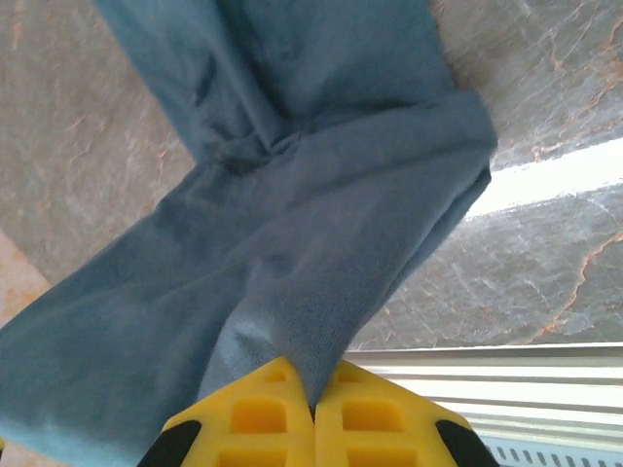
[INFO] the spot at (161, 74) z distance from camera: 27.5cm.
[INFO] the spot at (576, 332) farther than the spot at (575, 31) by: 8.2cm.
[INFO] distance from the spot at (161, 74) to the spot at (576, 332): 33.8cm.
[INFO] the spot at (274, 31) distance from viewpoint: 21.8cm.
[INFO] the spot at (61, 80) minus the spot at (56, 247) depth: -20.1cm.
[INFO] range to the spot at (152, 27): 25.1cm.
